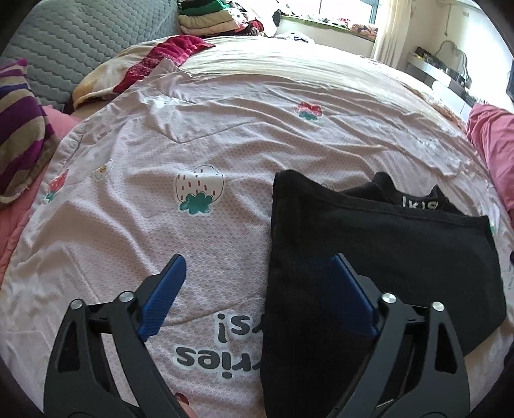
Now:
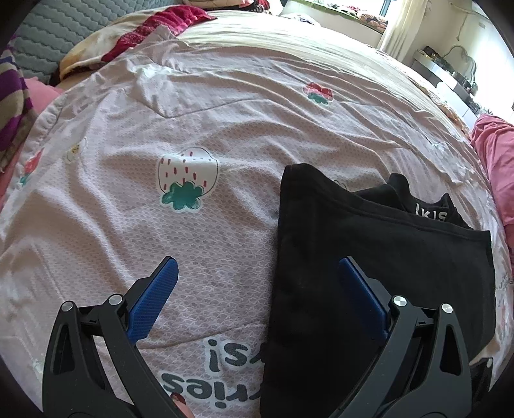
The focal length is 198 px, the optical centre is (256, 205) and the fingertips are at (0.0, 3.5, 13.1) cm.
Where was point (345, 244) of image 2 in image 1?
[329, 231]
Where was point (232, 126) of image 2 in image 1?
[234, 147]
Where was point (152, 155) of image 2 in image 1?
[170, 173]
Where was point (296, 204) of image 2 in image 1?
[283, 202]
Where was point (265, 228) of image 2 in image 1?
[262, 223]
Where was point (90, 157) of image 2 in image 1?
[116, 176]
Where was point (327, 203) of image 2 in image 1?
[311, 200]
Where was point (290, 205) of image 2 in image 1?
[279, 203]
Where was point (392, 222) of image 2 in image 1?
[376, 212]
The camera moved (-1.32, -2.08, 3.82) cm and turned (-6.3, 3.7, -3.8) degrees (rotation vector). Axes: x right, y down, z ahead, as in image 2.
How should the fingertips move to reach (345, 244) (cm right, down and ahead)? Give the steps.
Match in image 1: (329, 231)
Lens distortion: too large to triangulate
Depth by eye: about 13.6 cm
Right of the camera: about 6.7 cm
Down from the camera: about 3.0 cm
Offset = (right, down, depth) - fingertips = (6.7, 3.0, 13.6) - (0.0, 3.5, 13.1) = (6.7, -0.5, 0.5) cm
Would closing now pinch that exact spot? no
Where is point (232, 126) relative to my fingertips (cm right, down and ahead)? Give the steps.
Match in image 1: (234, 147)
Lens distortion: small
Without the rotation = (234, 147) rotated by (6.3, -3.7, 3.8) degrees = (225, 120)
Disparity in x = 225 - 232 = -7 px, too small to triangulate
Depth by eye: about 19.7 cm
Right of the camera: about -2.6 cm
Down from the camera: about -8.3 cm
Offset = (right, down, depth) - fingertips = (-2.6, -8.3, 19.7) - (0.0, 3.5, 13.1) = (-2.6, -11.8, 6.6) cm
Would closing now pinch that exact spot? no
